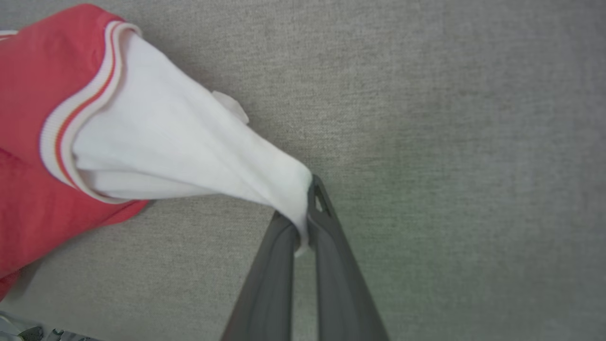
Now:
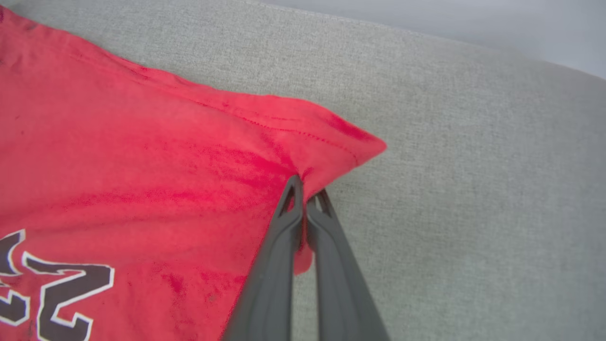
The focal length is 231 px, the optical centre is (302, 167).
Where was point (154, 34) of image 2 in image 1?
out of view
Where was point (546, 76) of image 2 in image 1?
out of view
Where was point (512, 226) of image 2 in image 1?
out of view
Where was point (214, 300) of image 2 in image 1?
out of view
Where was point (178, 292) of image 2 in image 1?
out of view
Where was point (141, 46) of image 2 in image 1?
out of view
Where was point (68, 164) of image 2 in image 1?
out of view
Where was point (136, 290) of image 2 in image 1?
out of view
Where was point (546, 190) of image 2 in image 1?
out of view
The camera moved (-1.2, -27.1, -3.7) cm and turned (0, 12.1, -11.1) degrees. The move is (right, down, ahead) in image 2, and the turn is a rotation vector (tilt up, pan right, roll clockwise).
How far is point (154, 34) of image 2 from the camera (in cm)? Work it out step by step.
Same point in image 1: out of view, so can't triangulate
Depth by eye ≈ 17.5 cm
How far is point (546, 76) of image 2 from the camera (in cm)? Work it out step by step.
Same point in image 1: out of view, so can't triangulate
Depth by eye ≈ 19.8 cm
